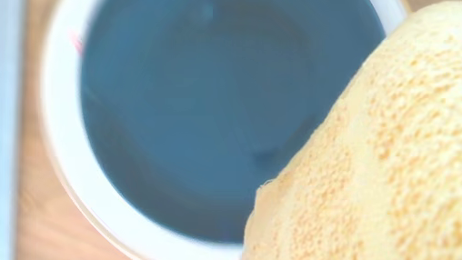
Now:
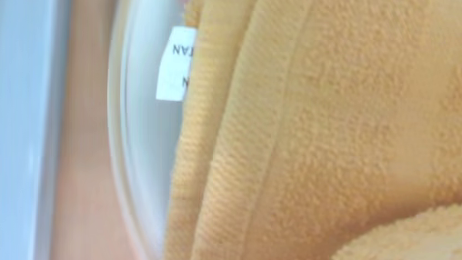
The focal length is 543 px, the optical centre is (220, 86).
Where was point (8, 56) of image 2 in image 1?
out of view
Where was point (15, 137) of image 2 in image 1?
out of view
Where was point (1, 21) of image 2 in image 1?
out of view
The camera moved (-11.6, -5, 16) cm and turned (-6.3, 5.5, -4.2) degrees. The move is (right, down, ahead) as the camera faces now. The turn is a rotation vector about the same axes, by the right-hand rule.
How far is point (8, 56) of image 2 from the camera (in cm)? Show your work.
Match in image 1: out of view, so can't triangulate
Depth by eye: about 20.7 cm
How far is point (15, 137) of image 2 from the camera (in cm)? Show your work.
Match in image 1: out of view, so can't triangulate
Depth by eye: about 20.7 cm
